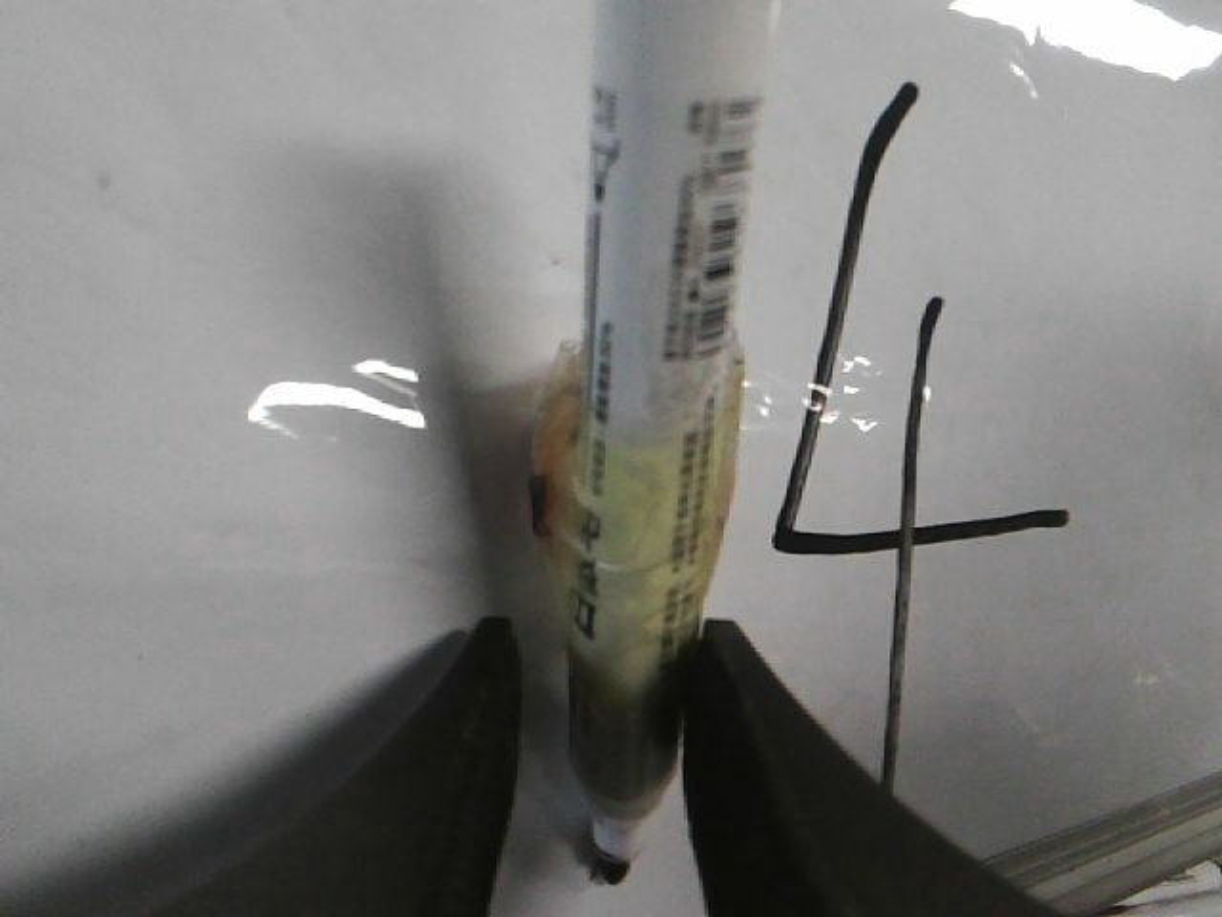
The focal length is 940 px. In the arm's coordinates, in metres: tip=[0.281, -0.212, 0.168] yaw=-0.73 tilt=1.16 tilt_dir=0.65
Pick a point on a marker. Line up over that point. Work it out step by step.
Marker: at (659, 383)
Where the gripper would land: (608, 688)
Error right in the image ~ -0.016 m (measured in the arm's xy plane; from this camera angle, the point appears right of the landing spot)
Error up in the image ~ 0.006 m
Image right, in the arm's axes = (cos(yaw), sin(yaw)) = (cos(-0.73), sin(-0.73)) = (0.745, -0.667)
Image up, in the arm's axes = (-sin(yaw), cos(yaw)) = (0.667, 0.745)
Move = error right * image right + error up * image up = -0.016 * (0.745, -0.667) + 0.006 * (0.667, 0.745) = (-0.008, 0.015) m
Target = tip + move = (0.281, -0.212) + (-0.008, 0.015) = (0.273, -0.197) m
Length of the move = sqrt((-0.008)**2 + 0.015**2) = 0.017 m
Lined up already (within 0.02 m)? 0.017 < 0.02, so yes
